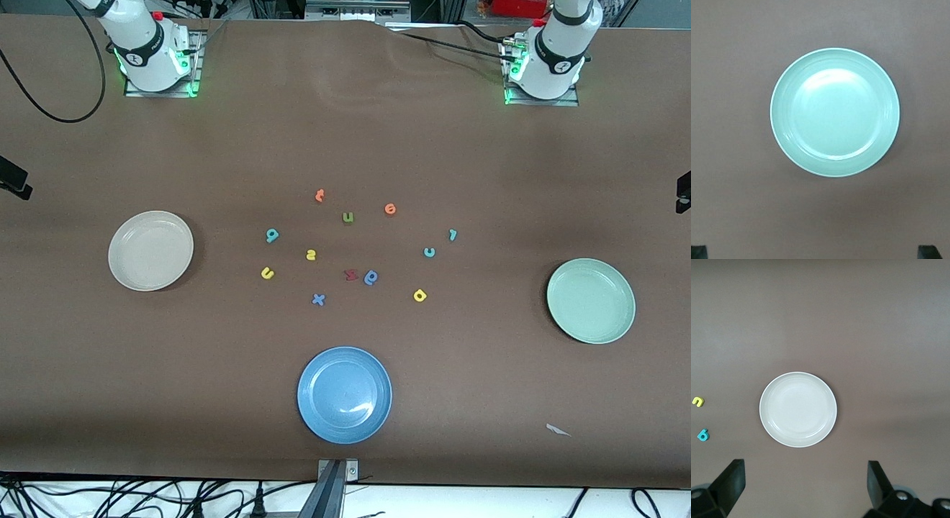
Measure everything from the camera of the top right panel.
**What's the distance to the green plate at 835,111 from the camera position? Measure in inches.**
22.1 in

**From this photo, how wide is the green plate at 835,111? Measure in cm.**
19.8 cm

